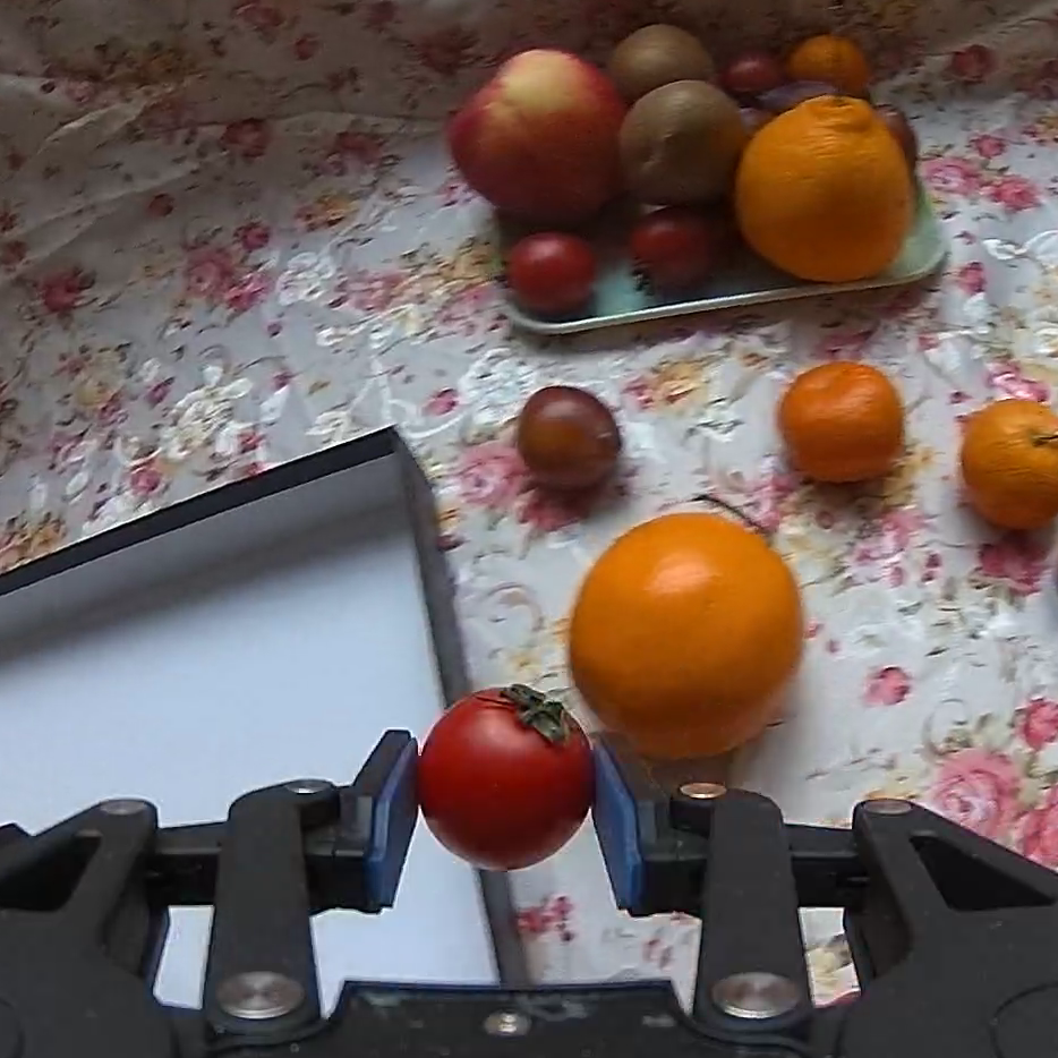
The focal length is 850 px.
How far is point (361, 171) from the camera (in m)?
0.387
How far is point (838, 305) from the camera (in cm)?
29.8
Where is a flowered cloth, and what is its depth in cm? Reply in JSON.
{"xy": [20, 188], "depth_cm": 34.5}
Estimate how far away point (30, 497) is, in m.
0.377
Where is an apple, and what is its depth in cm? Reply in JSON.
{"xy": [530, 143], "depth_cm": 29.0}
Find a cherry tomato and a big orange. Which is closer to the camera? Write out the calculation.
Cherry tomato: pixel (504, 766), depth ≈ 12.3 cm
Big orange: pixel (688, 617), depth ≈ 20.3 cm
Compare the depths: 12.3 < 20.3
Answer: cherry tomato
